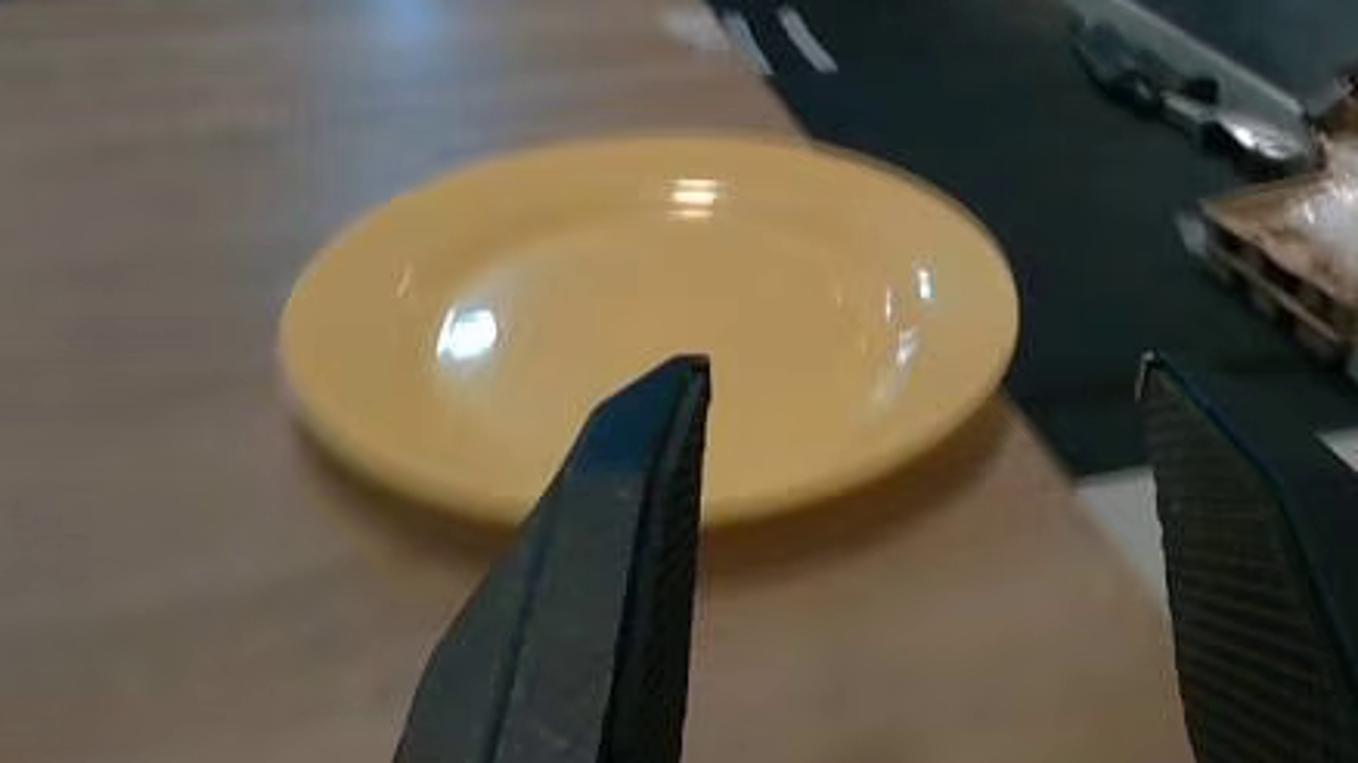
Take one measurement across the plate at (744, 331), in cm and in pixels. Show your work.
Real size ≈ 21.4 cm
Endpoints: (280, 331), (1018, 331)
Size in the image = 1018 - 280 = 738 px
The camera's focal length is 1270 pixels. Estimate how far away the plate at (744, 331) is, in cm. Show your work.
Distance from the camera = focal length × real size / size in the image = 1270 × 21.4 / 738 = 36.8 cm
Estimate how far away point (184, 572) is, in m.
0.302
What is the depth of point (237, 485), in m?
0.329
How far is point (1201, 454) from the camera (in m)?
0.087
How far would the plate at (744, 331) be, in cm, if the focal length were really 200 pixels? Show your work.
Distance from the camera = focal length × real size / size in the image = 200 × 21.4 / 738 = 5.8 cm
